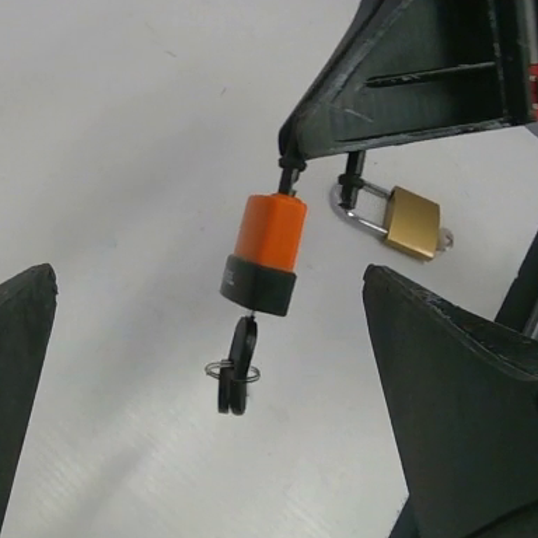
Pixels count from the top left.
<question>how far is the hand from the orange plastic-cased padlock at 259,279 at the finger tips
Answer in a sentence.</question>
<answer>I estimate 2.0 in.</answer>
